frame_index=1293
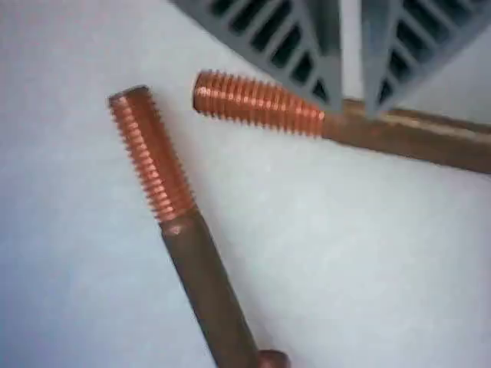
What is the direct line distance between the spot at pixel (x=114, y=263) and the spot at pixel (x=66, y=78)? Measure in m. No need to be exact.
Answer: 0.11
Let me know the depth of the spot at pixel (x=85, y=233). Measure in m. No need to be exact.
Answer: 0.20
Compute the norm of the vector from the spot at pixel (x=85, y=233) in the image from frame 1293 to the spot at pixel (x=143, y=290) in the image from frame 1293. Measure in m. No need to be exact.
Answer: 0.05
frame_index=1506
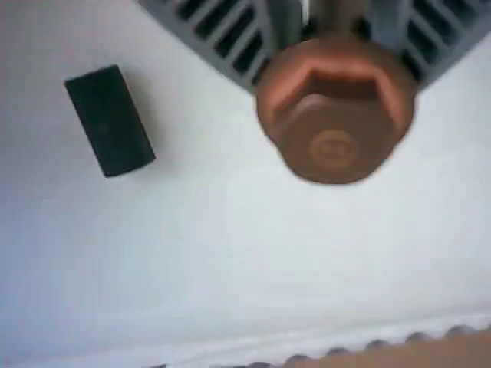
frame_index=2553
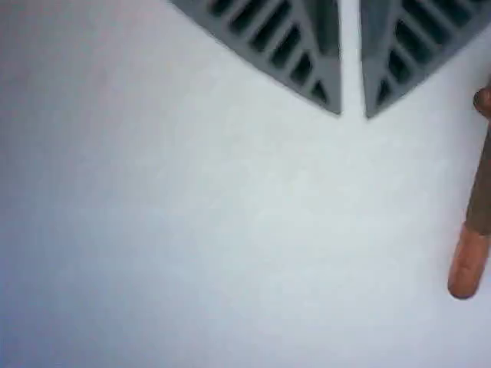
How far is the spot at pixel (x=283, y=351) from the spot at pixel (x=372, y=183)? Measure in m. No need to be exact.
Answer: 0.12
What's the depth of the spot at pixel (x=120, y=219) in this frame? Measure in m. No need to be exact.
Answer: 0.20
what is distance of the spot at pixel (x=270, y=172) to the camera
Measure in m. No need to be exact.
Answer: 0.22
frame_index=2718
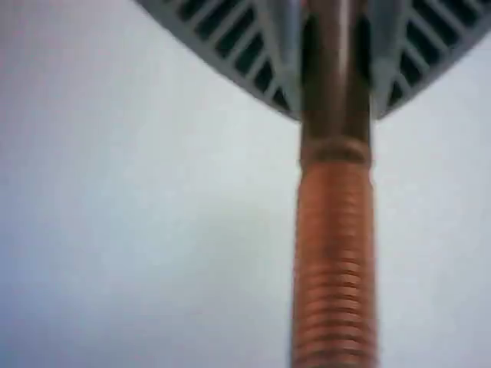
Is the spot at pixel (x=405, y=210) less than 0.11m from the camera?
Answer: no
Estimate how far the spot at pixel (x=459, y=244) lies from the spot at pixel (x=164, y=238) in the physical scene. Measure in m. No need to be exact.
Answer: 0.15
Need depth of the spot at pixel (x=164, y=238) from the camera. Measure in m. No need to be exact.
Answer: 0.19
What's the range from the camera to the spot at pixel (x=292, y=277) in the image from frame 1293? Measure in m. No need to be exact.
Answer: 0.19
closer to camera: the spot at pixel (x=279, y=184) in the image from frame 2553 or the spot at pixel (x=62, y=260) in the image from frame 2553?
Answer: spot at pixel (x=62, y=260) in the image from frame 2553
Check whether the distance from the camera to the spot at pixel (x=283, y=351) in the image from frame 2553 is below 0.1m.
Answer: no
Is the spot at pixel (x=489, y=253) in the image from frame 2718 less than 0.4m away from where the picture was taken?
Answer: yes
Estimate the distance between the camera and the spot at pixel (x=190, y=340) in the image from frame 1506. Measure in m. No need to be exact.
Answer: 0.22
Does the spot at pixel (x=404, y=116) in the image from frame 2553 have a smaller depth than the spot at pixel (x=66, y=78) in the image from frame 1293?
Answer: no
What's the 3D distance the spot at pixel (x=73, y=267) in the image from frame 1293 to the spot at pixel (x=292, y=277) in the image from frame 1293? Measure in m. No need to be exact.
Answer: 0.12
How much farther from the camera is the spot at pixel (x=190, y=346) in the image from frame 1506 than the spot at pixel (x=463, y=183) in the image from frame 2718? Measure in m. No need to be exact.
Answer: 0.06
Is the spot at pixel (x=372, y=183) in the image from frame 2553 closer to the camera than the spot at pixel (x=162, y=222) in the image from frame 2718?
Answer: no
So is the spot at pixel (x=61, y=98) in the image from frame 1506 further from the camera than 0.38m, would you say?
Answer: no
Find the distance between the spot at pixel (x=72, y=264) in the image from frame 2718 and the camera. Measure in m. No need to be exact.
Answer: 0.21
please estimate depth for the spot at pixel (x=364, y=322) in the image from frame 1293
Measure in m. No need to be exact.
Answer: 0.19
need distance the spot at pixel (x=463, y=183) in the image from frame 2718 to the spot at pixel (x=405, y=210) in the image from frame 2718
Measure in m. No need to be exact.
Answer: 0.03
